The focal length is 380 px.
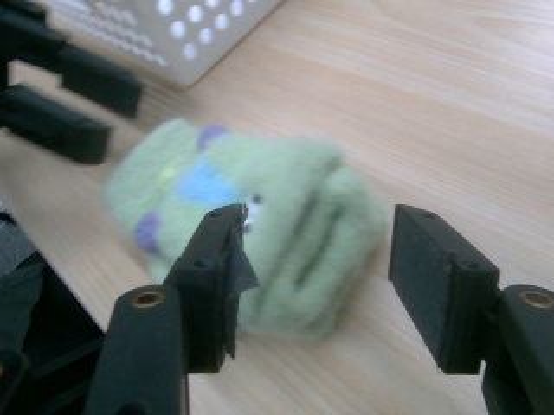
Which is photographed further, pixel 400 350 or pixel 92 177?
pixel 92 177

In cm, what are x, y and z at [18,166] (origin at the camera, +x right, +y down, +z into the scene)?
(-18.3, -2.9, 26.7)

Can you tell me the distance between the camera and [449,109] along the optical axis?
185mm

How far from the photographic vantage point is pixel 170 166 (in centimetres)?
16.5

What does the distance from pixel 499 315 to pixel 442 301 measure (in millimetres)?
11

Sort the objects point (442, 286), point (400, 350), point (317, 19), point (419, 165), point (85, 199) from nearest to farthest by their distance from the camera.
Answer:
point (442, 286), point (400, 350), point (419, 165), point (85, 199), point (317, 19)

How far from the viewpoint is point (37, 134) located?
0.16 meters

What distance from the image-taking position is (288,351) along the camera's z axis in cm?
14.9

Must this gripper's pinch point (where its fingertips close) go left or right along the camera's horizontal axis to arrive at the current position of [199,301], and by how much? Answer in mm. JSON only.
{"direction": "left", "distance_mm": 25}

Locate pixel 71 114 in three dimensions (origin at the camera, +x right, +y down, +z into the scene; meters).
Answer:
(-0.087, -0.039, 0.160)

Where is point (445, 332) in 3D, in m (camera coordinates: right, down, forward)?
(0.034, 0.025, 0.075)

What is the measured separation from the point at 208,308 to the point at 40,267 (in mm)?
288

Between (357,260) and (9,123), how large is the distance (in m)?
0.15

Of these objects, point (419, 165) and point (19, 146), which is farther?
point (19, 146)

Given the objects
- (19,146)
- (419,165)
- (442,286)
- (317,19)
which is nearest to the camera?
(442,286)

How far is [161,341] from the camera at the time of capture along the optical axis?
0.06 meters

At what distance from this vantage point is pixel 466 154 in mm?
170

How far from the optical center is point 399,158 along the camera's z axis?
17.9cm

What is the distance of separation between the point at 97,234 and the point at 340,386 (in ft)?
0.50

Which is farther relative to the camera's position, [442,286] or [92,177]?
[92,177]

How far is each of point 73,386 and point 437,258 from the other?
7.1 centimetres

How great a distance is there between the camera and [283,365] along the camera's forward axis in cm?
14.7

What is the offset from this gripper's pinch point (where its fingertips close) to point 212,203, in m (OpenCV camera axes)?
(-0.033, -0.008, 0.018)

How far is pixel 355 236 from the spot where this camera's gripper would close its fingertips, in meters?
0.03

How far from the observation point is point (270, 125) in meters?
0.22

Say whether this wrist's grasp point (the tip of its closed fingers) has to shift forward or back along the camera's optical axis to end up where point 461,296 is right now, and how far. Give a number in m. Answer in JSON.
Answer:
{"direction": "back", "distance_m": 0.040}

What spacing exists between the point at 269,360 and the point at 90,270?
4.40 inches
